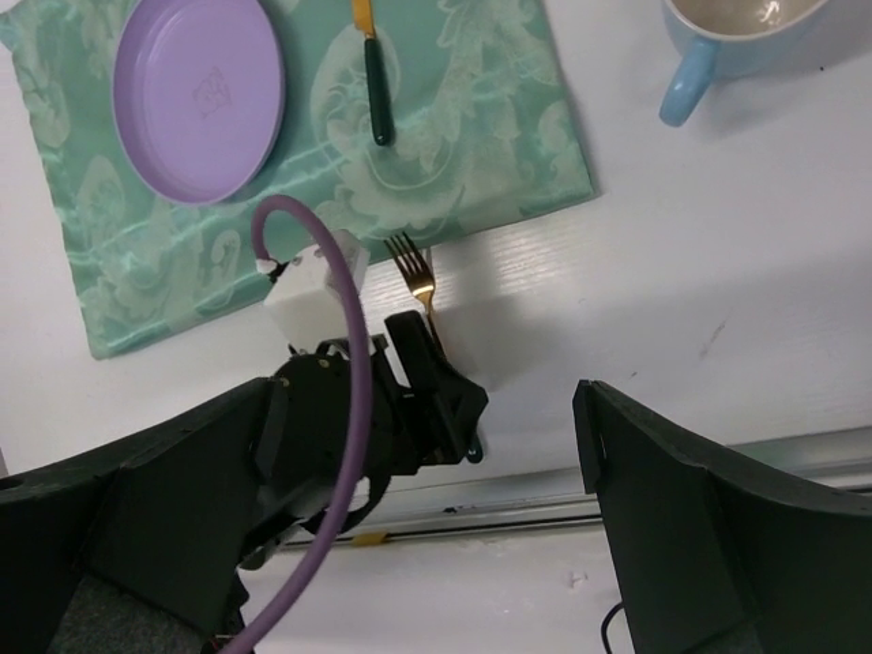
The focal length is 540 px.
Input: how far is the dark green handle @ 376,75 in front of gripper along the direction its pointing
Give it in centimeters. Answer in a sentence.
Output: The approach depth from the fingertips to the dark green handle @ 376,75 is about 33.0 cm.
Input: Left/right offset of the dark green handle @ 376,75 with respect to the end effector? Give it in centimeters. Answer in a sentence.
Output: In the left-right direction, the dark green handle @ 376,75 is displaced from the claw by 5.2 cm left.
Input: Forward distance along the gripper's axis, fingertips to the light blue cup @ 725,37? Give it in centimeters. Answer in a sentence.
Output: Along where the gripper points, the separation between its tips and the light blue cup @ 725,37 is 17.3 cm.
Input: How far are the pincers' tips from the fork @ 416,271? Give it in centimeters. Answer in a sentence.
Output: The fork @ 416,271 is located 28.4 cm from the end effector's fingertips.
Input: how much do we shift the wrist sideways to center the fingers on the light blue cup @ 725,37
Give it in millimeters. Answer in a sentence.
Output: Measured left/right from the fingertips, the light blue cup @ 725,37 sits 130 mm right.
